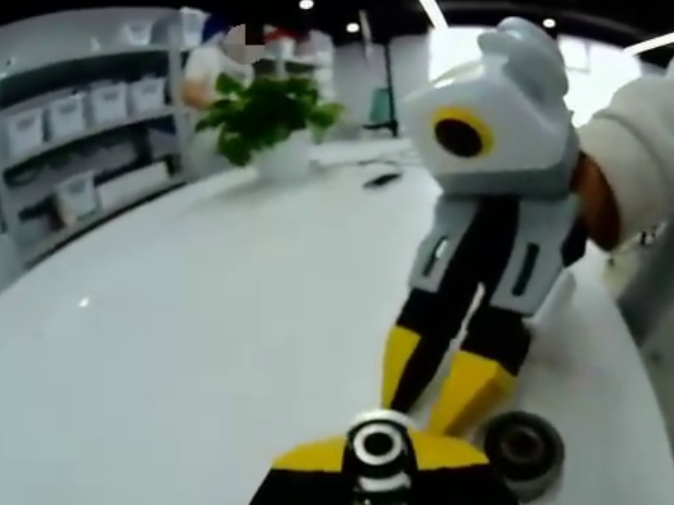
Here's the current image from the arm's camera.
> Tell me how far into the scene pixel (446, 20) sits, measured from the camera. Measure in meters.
3.99 m
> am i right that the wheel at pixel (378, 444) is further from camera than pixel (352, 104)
No
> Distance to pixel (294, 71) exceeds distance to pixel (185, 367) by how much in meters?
3.39 m
